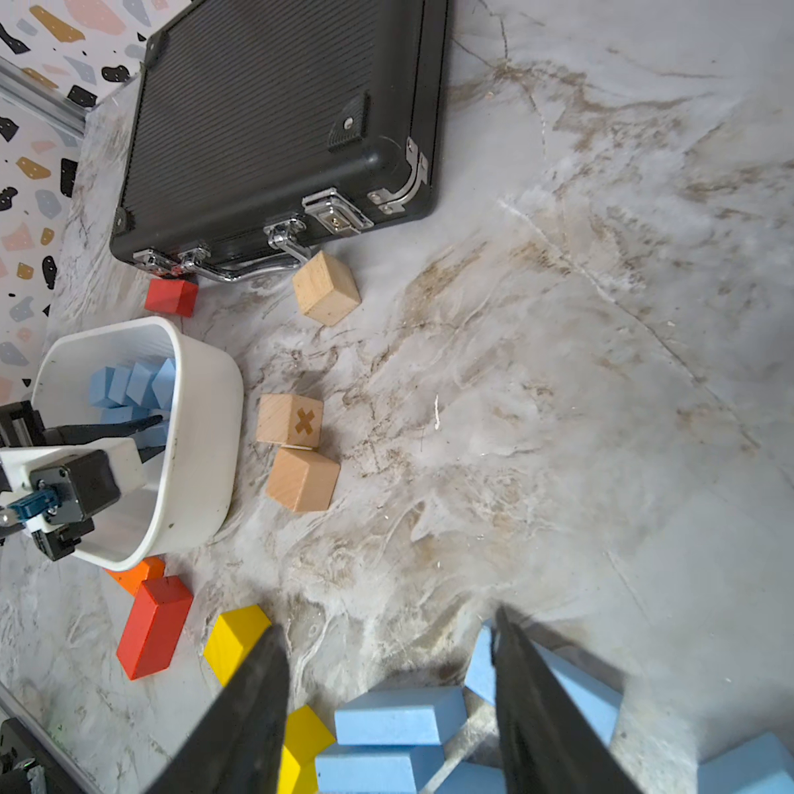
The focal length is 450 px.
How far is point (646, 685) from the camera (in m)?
0.18
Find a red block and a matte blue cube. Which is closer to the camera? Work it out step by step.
Red block: pixel (161, 605), depth ≈ 32.6 cm
Matte blue cube: pixel (390, 715), depth ≈ 21.0 cm
Depths: 21.0 < 32.6
Closer to the camera: matte blue cube
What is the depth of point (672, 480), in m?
0.19
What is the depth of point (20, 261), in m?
0.66
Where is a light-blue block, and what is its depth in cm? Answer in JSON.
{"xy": [756, 767], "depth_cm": 14.5}
